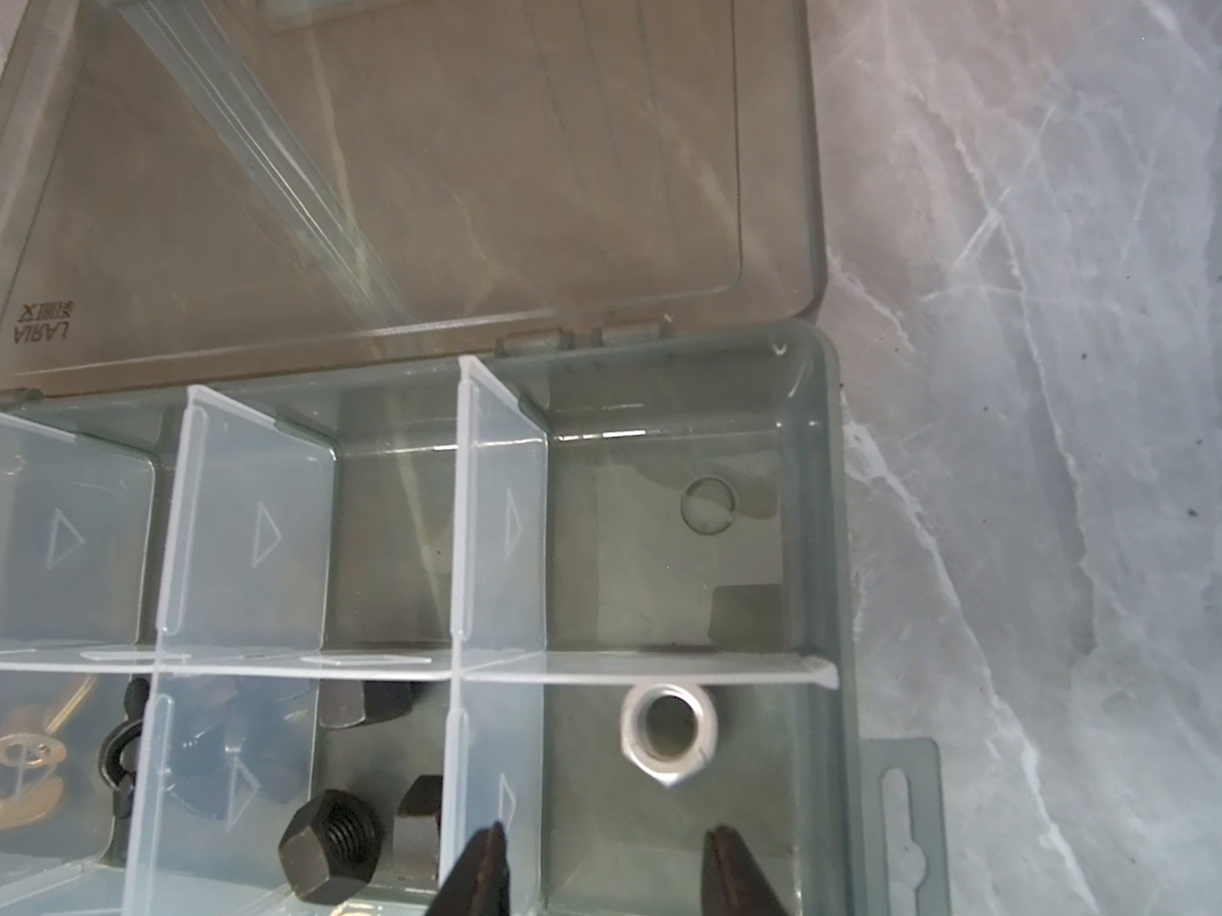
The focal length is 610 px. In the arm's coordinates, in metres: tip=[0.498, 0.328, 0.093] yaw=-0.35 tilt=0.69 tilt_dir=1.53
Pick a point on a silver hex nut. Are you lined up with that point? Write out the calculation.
Silver hex nut: at (670, 734)
Where the gripper would land if lowered straight down: (656, 773)
Gap right in the picture ≈ 0.003 m
Gap up in the picture ≈ 0.009 m
Picture right, in the arm's axes = (cos(yaw), sin(yaw)) = (cos(-0.35), sin(-0.35)) = (0.939, -0.343)
Picture up, in the arm's axes = (-sin(yaw), cos(yaw)) = (0.343, 0.939)
Move = gap right × picture right + gap up × picture up = 0.003 × (0.939, -0.343) + 0.009 × (0.343, 0.939) = (0.006, 0.007) m
Target = tip + move = (0.498, 0.328) + (0.006, 0.007) = (0.504, 0.335) m
Length of the move = √(0.006² + 0.007²) = 0.009 m
Lined up (within 0.02 m)? 0.009 < 0.02, so yes
